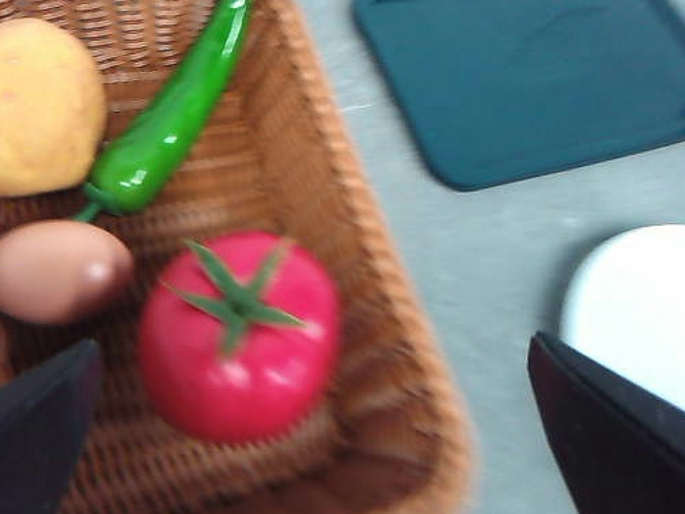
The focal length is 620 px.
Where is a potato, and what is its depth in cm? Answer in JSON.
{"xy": [26, 106], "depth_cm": 26.4}
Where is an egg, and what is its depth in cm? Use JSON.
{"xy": [53, 269], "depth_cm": 25.1}
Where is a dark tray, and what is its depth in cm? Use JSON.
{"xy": [538, 68], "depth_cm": 42.8}
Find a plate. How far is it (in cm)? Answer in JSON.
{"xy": [668, 313], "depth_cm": 34.9}
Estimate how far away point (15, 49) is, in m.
0.274
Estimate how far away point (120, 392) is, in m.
0.271
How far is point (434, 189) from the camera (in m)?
0.365
